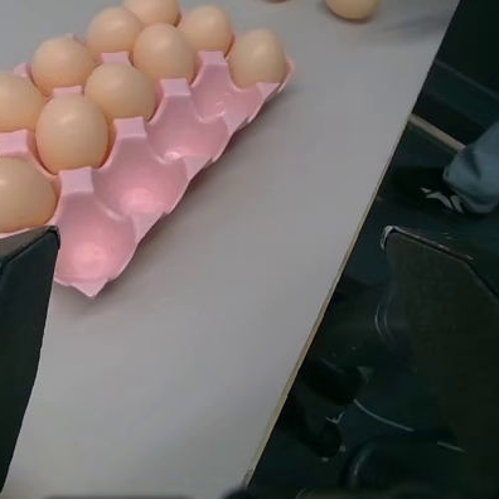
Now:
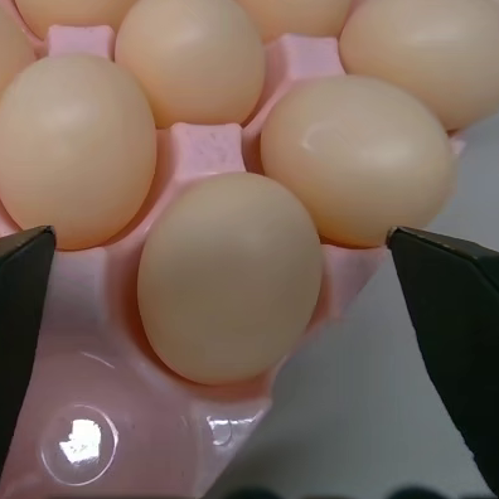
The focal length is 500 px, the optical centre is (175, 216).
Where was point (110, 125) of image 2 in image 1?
[86, 119]
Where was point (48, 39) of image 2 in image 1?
[52, 93]
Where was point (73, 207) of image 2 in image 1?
[75, 153]
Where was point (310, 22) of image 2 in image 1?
[173, 73]
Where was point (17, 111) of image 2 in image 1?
[48, 118]
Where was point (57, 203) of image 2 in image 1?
[68, 152]
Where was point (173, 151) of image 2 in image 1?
[114, 131]
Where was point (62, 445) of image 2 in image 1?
[81, 258]
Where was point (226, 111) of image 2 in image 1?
[136, 113]
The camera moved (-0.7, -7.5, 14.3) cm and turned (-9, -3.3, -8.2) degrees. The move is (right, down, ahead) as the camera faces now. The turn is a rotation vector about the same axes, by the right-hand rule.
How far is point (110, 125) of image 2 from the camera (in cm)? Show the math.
Match in image 1: (86, 119)
Lens distortion: small
Corrected for the turn = (86, 119) rotated by (9, 3.3, 8.2) degrees = (133, 25)
Disparity in y = 25 - 125 = -100 px
Pixels from centre = 25 - 216 = -191 px
Depth = (focal length * move down - pixels from centre * move ahead) / disparity = (500 * (-7.5) - (-191) * 14.3) / (-100) = (-3750 - (-2731.3)) / (-100) = -1018.7 / (-100) = 10.2 cm
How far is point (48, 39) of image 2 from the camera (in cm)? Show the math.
Match in image 1: (52, 93)
Lens distortion: small
Corrected for the turn = (52, 93) rotated by (9, 3.3, 8.2) degrees = (101, -7)
Disparity in x = 101 - 48 = 53 px
Pixels from centre = 101 - 175 = -74 px
Depth = (focal length * move right - pixels from centre * move ahead) / disparity = (500 * (-0.7) - (-74) * 14.3) / 53 = (-350 - (-1058.2)) / 53 = 708.2 / 53 = 13.4 cm
